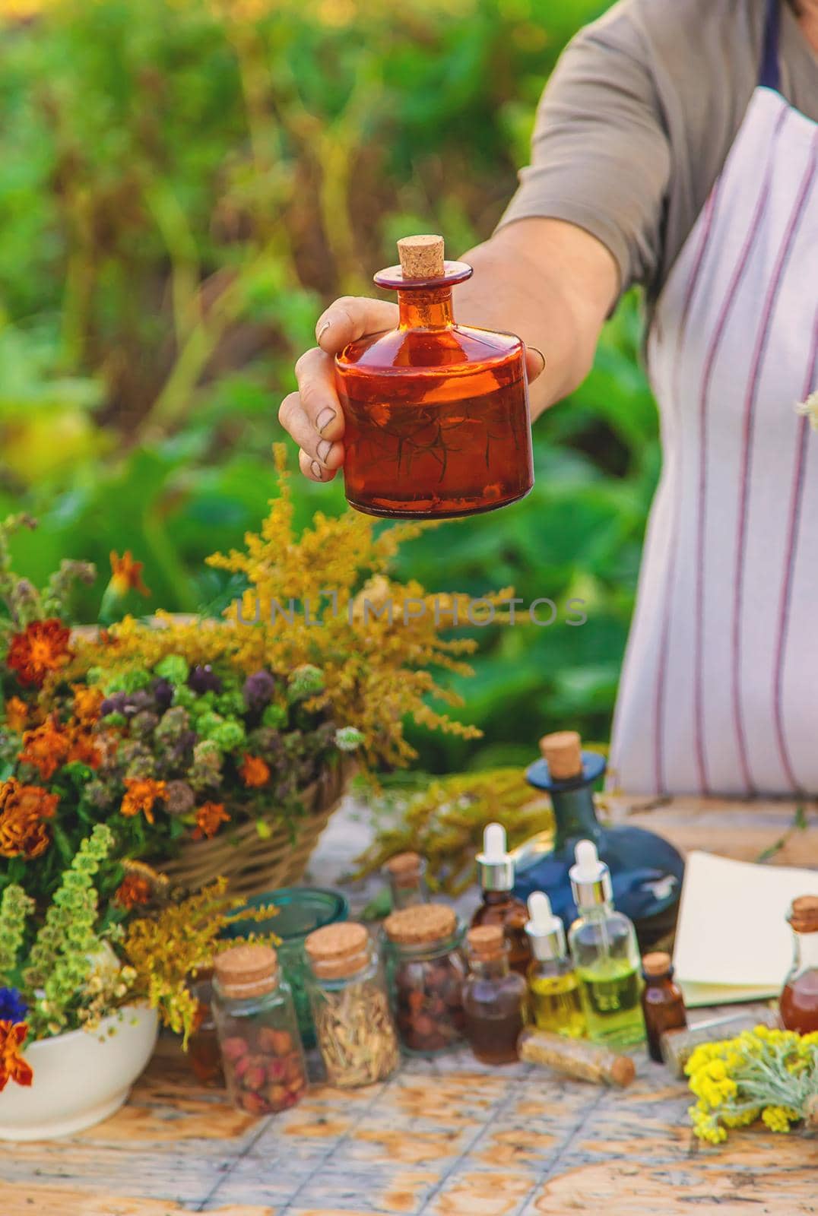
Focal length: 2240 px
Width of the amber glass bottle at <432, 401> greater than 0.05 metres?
Yes.
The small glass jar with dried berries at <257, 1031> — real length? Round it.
0.1 metres.
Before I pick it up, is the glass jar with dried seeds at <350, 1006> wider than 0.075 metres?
No.
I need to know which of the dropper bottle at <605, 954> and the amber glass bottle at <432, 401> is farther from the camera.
The dropper bottle.
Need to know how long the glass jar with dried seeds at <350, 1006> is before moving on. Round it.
0.1 metres.
